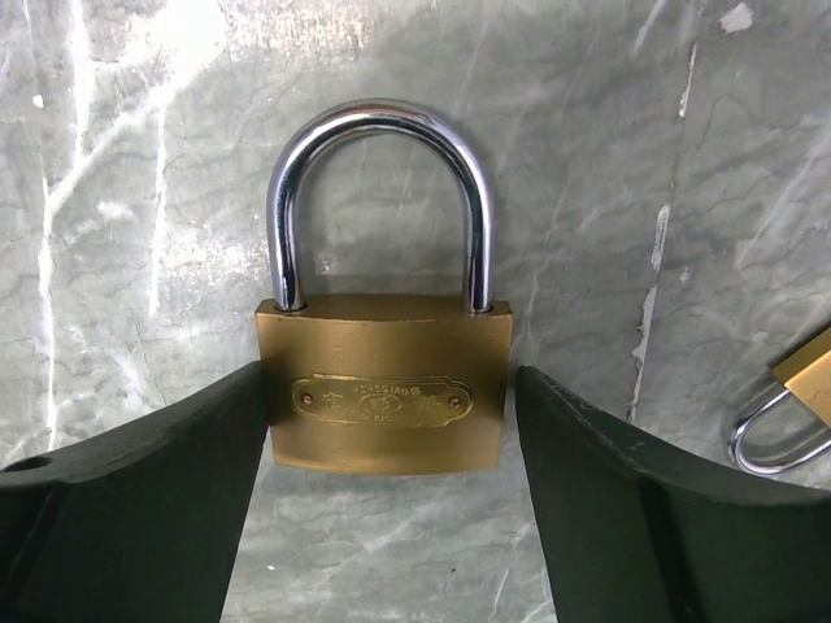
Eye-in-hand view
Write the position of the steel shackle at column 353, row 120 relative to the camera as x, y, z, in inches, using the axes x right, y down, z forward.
(-0.6, -1.8, 4.8)
